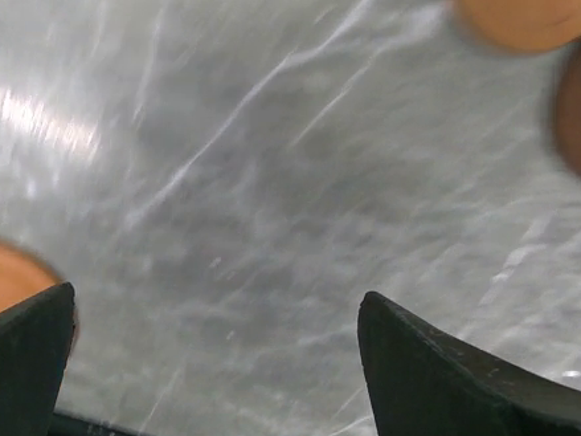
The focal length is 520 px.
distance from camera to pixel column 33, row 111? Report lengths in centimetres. The camera is 21.6 centimetres from pixel column 33, row 111.
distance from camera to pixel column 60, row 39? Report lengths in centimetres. The camera is 20.9 centimetres from pixel column 60, row 39.
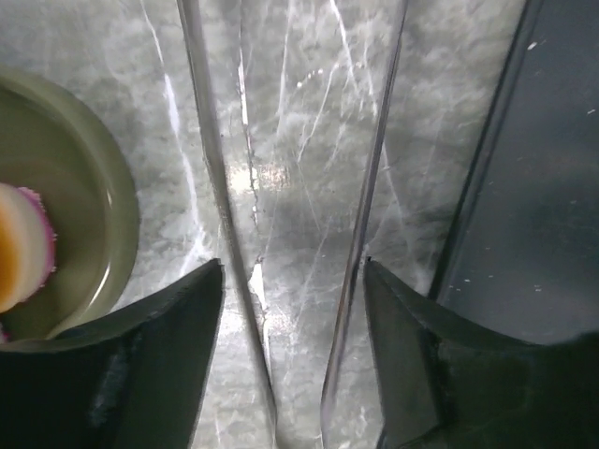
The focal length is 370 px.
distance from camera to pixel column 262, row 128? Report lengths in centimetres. The camera is 20.0 centimetres from pixel column 262, row 128.
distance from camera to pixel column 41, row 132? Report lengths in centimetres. The camera is 19.4 centimetres from pixel column 41, row 132.
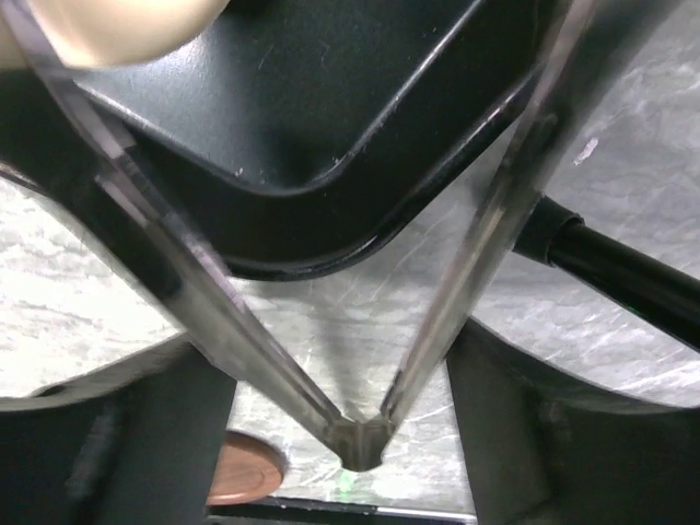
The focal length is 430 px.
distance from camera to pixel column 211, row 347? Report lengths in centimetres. The camera is 11.6 centimetres from pixel column 211, row 347.
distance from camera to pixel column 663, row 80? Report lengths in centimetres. The camera is 11.1 centimetres from pixel column 663, row 80.
